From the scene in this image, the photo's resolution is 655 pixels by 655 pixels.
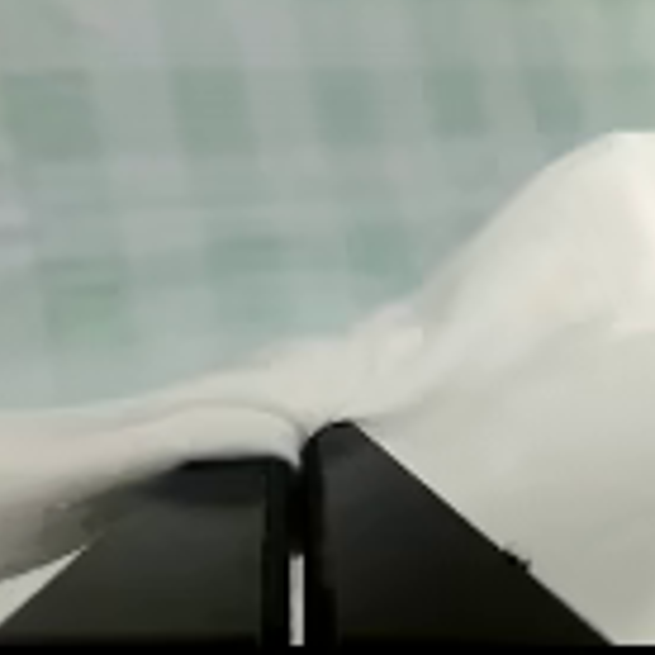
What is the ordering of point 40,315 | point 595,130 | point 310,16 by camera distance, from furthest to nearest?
point 595,130, point 310,16, point 40,315

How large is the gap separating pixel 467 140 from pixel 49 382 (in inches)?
10.72

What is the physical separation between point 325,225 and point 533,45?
0.199 m

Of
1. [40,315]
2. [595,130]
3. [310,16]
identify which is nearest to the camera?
[40,315]

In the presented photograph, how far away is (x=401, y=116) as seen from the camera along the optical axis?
58.3cm

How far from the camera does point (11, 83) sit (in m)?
0.461

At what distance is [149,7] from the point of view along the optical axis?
50.5 centimetres

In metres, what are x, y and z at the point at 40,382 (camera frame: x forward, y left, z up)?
(0.445, 0.112, -0.021)

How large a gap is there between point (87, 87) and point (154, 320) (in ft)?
0.340

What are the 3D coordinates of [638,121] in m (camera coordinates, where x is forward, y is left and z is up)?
(0.695, -0.190, 0.126)

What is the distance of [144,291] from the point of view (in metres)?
0.479

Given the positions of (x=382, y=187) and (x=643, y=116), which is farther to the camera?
(x=643, y=116)

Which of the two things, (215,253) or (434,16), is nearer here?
(215,253)

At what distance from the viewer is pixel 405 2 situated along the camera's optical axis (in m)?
0.598

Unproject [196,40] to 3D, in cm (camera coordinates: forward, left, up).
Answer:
(51.8, 6.0, 13.2)

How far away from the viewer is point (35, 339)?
448 mm

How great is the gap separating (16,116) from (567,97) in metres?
0.337

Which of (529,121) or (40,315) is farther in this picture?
(529,121)

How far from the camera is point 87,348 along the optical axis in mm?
460

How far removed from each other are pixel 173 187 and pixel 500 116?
0.704 feet

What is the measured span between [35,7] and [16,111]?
49 mm

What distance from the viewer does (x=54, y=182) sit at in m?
0.464

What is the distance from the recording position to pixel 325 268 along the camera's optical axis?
0.536m
